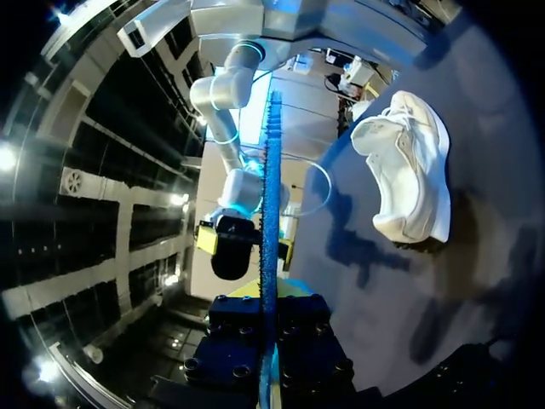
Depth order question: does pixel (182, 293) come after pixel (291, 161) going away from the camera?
yes
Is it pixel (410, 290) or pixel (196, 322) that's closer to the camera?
pixel (410, 290)
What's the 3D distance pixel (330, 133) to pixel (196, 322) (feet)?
about 25.7 ft
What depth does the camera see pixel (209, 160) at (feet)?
about 7.3 ft
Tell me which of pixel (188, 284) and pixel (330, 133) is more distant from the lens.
pixel (188, 284)
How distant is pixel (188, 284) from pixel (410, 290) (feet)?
about 26.4 ft
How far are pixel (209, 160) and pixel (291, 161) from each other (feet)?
about 3.5 ft
